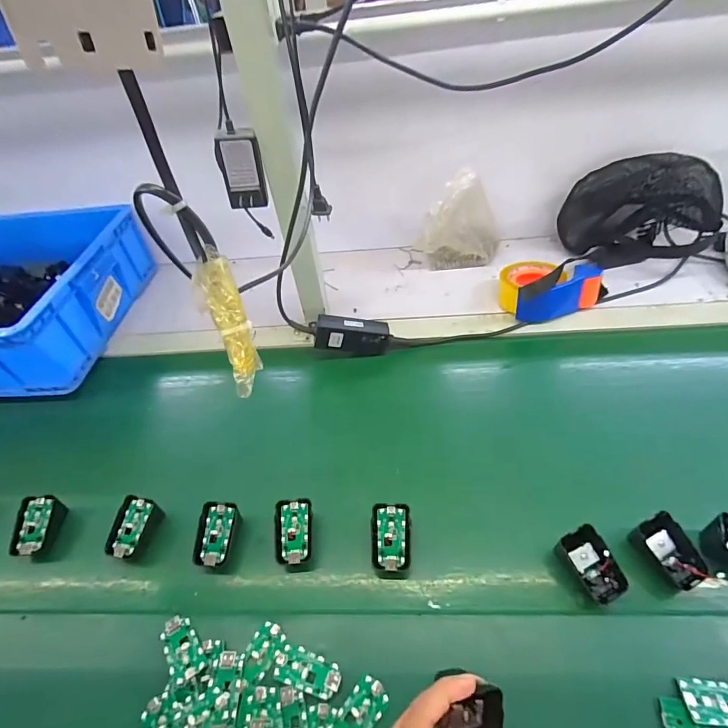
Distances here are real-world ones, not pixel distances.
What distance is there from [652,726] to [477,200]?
0.724 m

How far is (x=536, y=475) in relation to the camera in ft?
2.803

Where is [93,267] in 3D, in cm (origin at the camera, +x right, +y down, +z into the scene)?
(-47.4, -16.9, 72.5)

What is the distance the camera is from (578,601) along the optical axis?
0.430m

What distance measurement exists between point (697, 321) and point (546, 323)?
0.800 ft

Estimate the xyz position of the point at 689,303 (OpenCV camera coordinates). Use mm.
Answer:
(542, -101, 687)

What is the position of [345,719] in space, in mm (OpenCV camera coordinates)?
(-17, 323, 376)

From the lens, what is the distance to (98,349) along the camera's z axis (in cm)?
74.2

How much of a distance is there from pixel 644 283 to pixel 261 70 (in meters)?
0.696

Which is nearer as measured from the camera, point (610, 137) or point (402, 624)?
point (402, 624)

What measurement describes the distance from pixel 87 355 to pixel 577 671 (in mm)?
812

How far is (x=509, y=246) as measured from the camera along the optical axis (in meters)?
0.863

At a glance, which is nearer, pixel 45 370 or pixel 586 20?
pixel 586 20

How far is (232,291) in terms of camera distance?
208 millimetres

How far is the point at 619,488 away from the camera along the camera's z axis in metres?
0.819

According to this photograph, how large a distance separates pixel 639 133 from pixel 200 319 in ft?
2.960

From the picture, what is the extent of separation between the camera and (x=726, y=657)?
0.389 m

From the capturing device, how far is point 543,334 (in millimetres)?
695

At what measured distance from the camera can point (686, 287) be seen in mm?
724

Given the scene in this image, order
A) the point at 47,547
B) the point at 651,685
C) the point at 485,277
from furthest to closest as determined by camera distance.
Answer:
the point at 485,277
the point at 47,547
the point at 651,685

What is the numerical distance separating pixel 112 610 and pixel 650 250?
3.277ft

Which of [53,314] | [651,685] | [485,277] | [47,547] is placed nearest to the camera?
[651,685]

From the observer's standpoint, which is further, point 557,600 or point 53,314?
point 53,314
